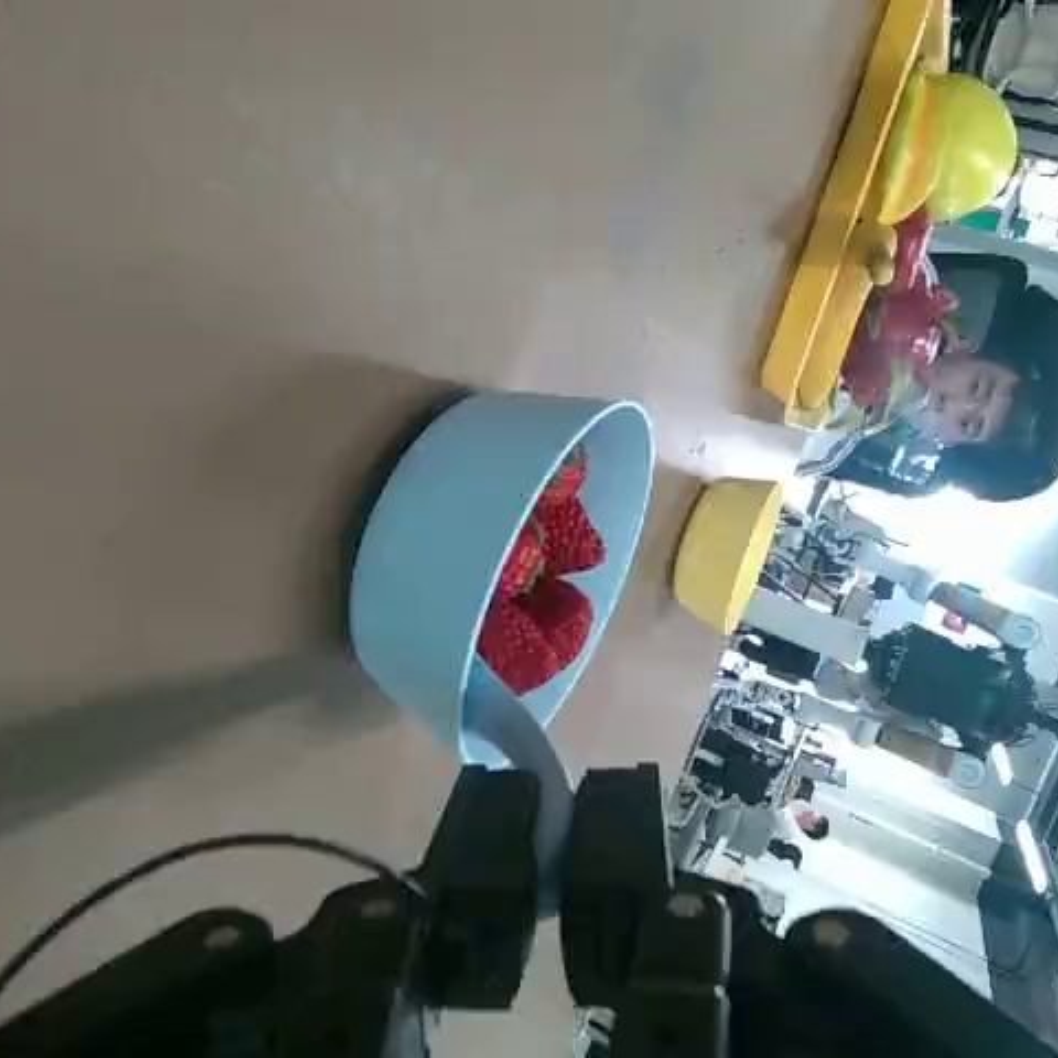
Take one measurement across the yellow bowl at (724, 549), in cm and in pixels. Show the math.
Actual size ≈ 10.2 cm
Edge pixels: (699, 617), (748, 480)
Size in pixels = sqrt((748 - 699)^2 + (617 - 480)^2) = 145 px
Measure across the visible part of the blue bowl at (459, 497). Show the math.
Actual size ≈ 9.4 cm
Edge pixels: (420, 718), (566, 397)
Size in pixels = sqrt((566 - 420)^2 + (718 - 397)^2) = 353 px
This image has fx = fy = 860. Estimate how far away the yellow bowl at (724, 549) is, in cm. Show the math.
Distance from the camera = focal length * actual size / size in pixels = 860 * 10.2 / 145 = 60.5 cm
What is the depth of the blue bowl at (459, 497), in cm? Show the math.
Distance from the camera = focal length * actual size / size in pixels = 860 * 9.4 / 353 = 22.9 cm
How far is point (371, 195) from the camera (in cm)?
19.1
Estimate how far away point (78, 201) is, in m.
0.131
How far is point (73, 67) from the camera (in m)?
0.124
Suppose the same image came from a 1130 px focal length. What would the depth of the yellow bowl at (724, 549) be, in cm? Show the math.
Distance from the camera = focal length * actual size / size in pixels = 1130 * 10.2 / 145 = 79.5 cm
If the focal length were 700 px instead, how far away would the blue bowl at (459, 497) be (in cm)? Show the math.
Distance from the camera = focal length * actual size / size in pixels = 700 * 9.4 / 353 = 18.6 cm
